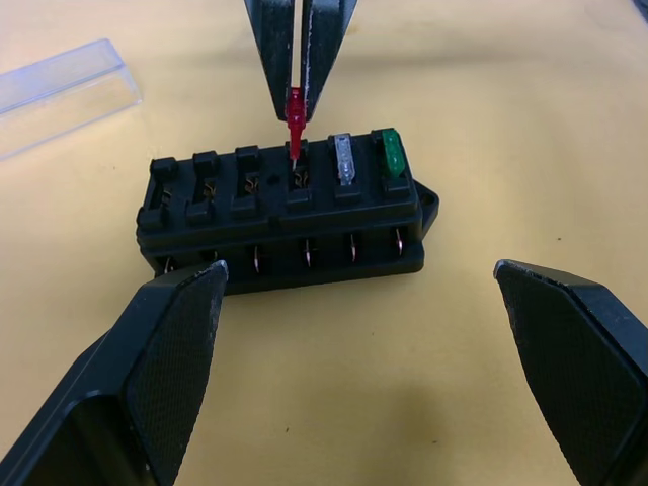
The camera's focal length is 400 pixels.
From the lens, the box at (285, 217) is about 12.2 cm away.
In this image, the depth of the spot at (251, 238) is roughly 12.7 cm.
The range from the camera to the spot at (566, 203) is 14.8 cm.
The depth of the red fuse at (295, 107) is 11.7 cm.
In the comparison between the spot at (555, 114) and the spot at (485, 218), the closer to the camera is the spot at (485, 218).
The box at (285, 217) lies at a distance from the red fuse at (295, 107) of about 3.3 cm.
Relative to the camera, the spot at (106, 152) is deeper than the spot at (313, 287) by 5.4 cm.
